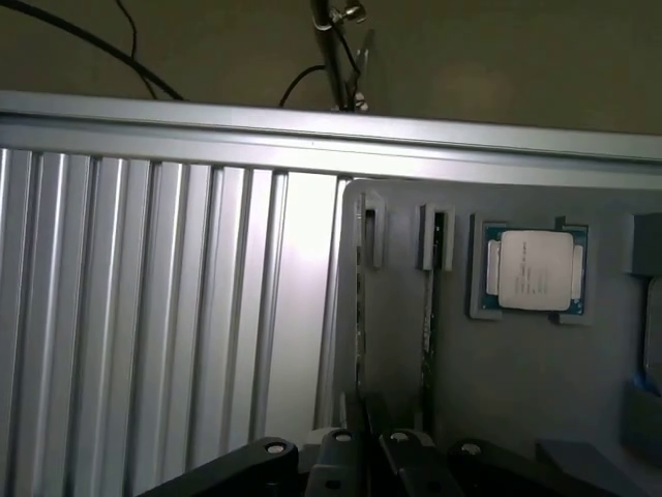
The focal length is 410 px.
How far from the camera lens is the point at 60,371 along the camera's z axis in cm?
26.1

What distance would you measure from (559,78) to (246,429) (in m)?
1.18

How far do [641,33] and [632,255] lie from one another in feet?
3.90

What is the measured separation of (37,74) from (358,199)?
1.37m

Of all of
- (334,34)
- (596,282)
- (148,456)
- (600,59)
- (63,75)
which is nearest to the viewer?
(596,282)

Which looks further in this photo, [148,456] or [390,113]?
[390,113]

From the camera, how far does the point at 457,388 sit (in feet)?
0.77

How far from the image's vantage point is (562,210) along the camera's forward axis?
0.757 ft

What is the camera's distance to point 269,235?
25.2 cm

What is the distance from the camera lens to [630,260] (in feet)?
0.74

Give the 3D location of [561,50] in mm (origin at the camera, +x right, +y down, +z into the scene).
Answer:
(608, -534, 1059)

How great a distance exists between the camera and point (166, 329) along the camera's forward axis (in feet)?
0.84

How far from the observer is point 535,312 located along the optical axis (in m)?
0.23

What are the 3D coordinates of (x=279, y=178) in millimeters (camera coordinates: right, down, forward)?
(-31, -46, 251)

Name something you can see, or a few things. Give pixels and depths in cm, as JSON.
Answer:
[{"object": "ram", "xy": [426, 310], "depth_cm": 23.3}, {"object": "grey tray", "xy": [517, 383], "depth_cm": 23.2}]

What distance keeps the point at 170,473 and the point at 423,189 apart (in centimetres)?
23.6

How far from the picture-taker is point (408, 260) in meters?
0.24

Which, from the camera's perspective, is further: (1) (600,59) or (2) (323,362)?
(1) (600,59)
